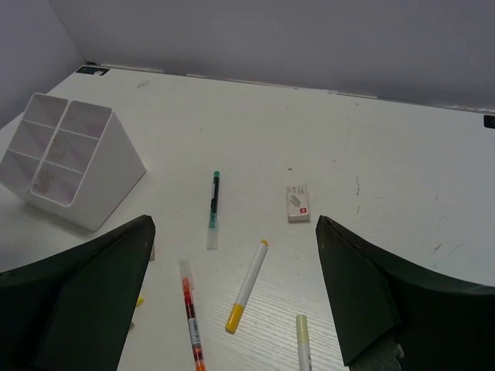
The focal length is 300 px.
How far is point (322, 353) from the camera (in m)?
0.325
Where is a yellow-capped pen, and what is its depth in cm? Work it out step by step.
Location: (247, 284)
Edge pixels: (228, 332), (266, 241)
Apparent span = √((266 − 228)² + (332 − 241)²) = 99 px
Actual span ≈ 12.5 cm
Depth = focal length × actual span / apparent span = 300 × 12.5 / 99 = 37.9 cm
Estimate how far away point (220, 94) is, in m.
0.667
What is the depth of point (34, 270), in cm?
8.1
